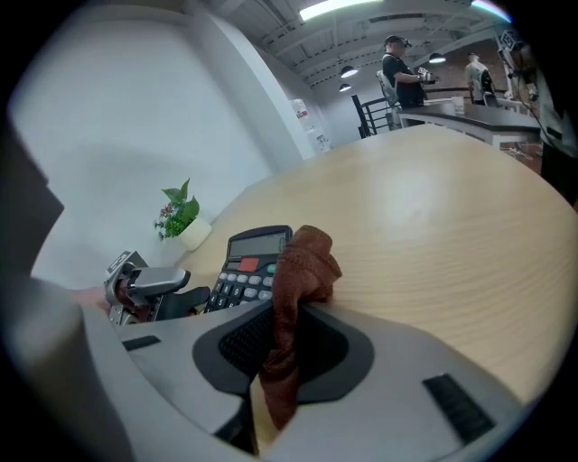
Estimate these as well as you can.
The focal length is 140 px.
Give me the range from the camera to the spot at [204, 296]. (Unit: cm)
Somewhere near 14.8 centimetres.
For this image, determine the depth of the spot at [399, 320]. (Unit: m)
The camera is 0.071 metres from the spot at [399, 320].
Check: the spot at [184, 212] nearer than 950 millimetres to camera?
yep
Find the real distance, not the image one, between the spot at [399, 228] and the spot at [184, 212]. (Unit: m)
roughly 0.543 metres
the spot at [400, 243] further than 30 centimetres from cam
nope
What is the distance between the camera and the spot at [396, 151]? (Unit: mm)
Estimated at 256 millimetres.
